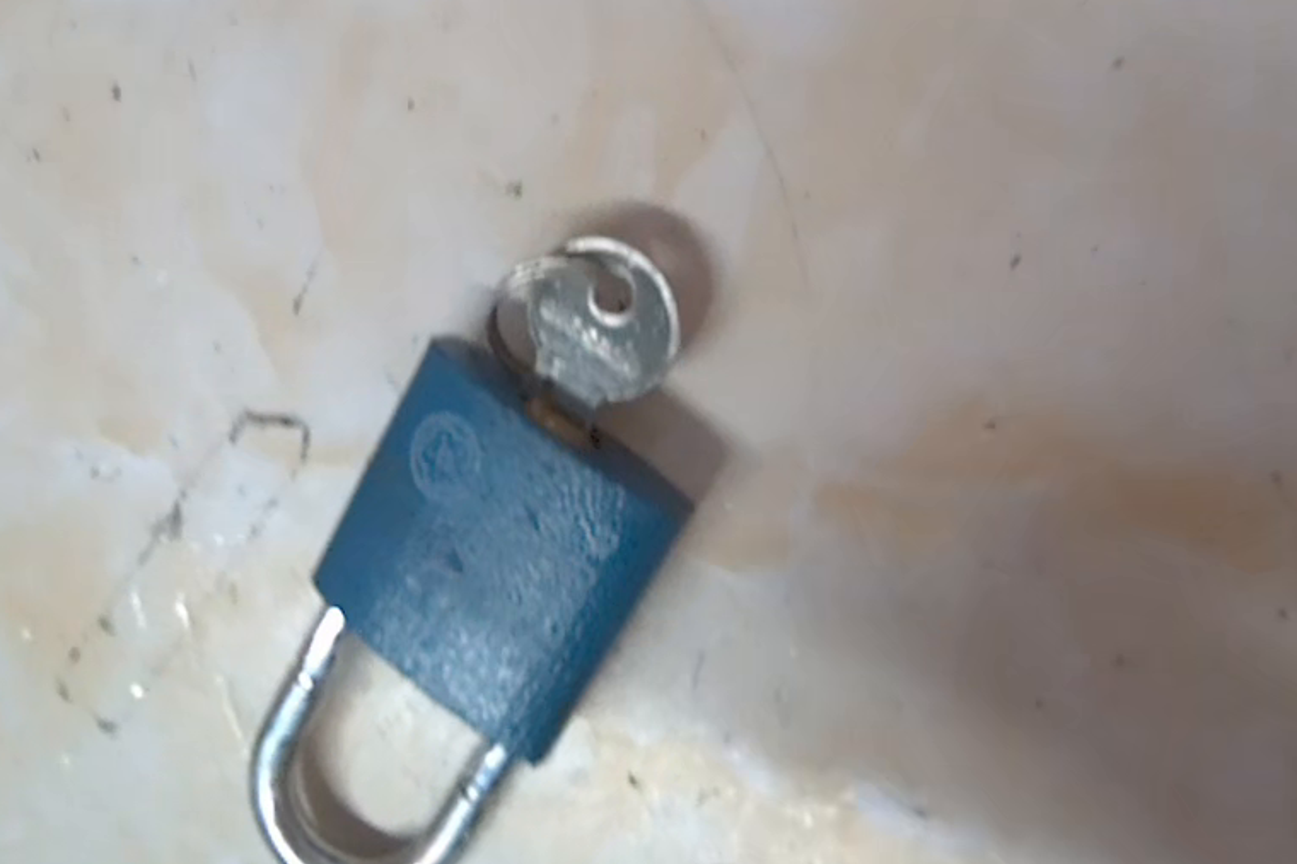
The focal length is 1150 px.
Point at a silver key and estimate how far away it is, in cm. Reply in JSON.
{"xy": [601, 320], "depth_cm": 13.8}
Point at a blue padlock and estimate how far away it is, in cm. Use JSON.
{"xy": [507, 533], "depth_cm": 13.4}
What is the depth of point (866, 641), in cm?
13.6
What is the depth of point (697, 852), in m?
0.14
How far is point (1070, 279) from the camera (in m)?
0.13
